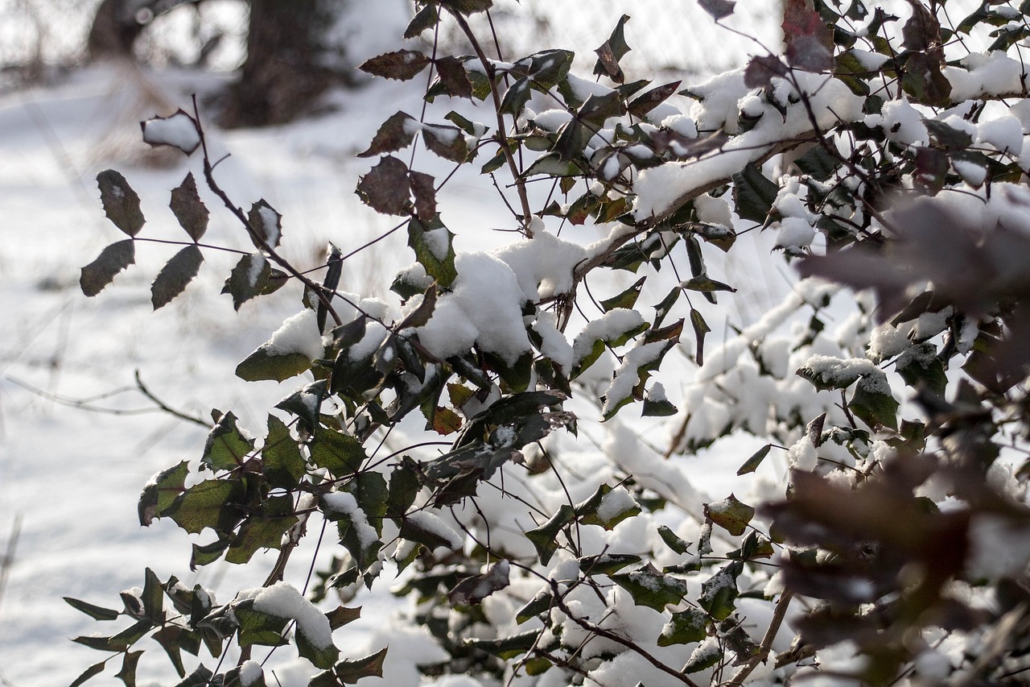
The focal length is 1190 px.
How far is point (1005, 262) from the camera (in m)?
0.448
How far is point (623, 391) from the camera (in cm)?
78.2
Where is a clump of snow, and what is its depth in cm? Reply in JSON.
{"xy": [745, 144], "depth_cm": 78.7}
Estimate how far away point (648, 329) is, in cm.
81.5
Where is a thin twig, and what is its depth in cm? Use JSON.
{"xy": [500, 121], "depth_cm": 78.8}
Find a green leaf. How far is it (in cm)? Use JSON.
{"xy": [651, 587], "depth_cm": 77.8}
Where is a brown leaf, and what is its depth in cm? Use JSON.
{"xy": [397, 65], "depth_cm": 72.9}
